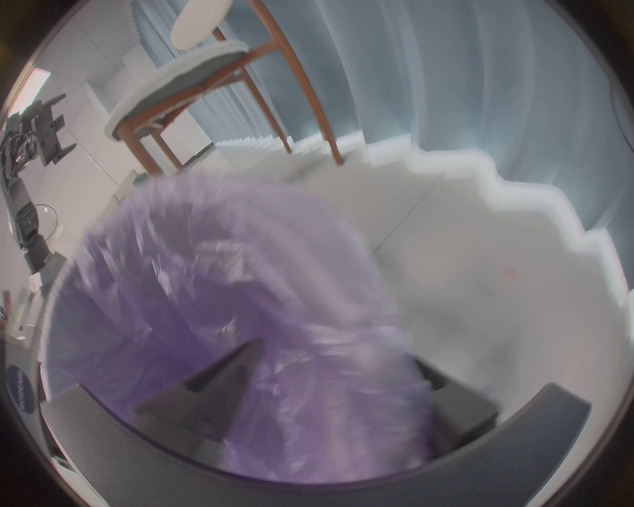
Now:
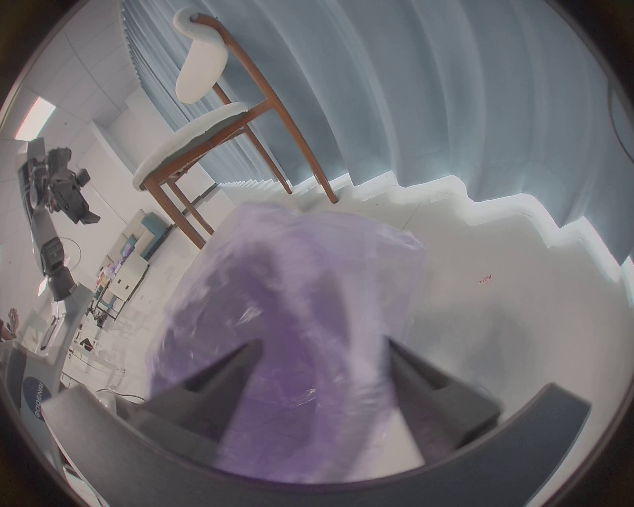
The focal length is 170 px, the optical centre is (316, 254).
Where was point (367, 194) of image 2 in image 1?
[379, 159]
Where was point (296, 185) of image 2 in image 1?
[298, 142]
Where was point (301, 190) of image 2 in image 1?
[304, 150]
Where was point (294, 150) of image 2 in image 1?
[299, 103]
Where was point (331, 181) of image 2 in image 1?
[339, 141]
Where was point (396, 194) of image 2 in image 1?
[414, 162]
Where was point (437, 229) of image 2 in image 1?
[459, 208]
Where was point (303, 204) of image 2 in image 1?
[303, 165]
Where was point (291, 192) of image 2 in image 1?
[291, 152]
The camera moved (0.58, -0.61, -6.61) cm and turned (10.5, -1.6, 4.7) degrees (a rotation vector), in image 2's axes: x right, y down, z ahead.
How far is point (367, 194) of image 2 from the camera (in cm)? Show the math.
In image 1: (379, 159)
Lens distortion: too large to triangulate
Depth ≈ 56.7 cm
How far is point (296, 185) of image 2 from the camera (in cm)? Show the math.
In image 1: (298, 142)
Lens distortion: too large to triangulate
Depth ≈ 84.0 cm
